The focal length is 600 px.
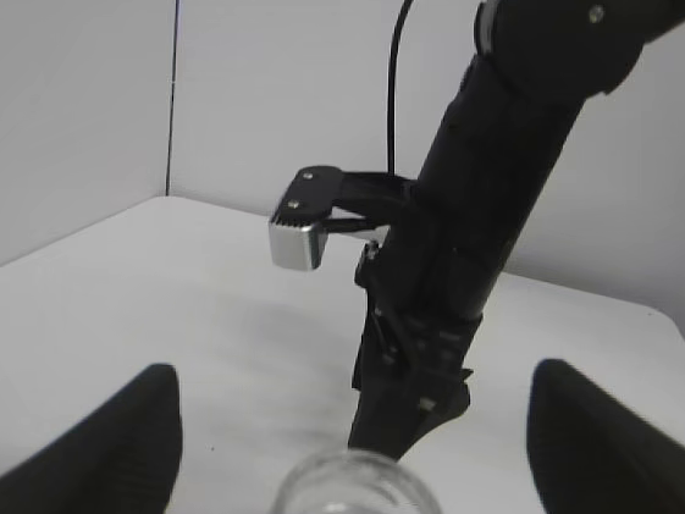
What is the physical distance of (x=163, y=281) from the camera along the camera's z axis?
535 millimetres

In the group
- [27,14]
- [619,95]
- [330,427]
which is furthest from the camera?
[619,95]

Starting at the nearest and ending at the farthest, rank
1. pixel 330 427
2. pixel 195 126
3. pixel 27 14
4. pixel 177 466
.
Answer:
pixel 177 466 → pixel 330 427 → pixel 27 14 → pixel 195 126

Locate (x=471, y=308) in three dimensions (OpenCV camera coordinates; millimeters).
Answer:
(66, 26, 310)

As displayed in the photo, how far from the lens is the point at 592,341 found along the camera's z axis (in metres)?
0.560

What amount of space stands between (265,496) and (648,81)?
51.7 centimetres

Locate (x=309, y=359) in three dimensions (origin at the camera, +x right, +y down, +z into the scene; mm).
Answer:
(-25, 77, 453)

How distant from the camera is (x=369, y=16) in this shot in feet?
2.025

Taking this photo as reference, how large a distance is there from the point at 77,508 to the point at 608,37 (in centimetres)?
24.1

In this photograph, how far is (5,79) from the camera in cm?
46.6

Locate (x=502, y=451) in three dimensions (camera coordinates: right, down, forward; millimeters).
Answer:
(102, 124, 393)

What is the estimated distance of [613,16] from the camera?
233 mm

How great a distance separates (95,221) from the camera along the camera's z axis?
0.626 metres

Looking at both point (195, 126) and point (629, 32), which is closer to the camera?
point (629, 32)

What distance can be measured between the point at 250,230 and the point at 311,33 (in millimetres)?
226

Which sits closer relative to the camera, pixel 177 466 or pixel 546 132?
pixel 177 466

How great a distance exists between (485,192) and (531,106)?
44mm

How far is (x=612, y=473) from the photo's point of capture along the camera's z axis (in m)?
0.089

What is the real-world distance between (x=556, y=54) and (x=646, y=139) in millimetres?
420

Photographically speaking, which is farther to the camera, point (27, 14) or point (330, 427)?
point (27, 14)

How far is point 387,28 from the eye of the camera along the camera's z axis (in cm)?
61.7

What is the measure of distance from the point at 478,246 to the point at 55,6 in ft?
1.368

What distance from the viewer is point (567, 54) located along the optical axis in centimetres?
24.2
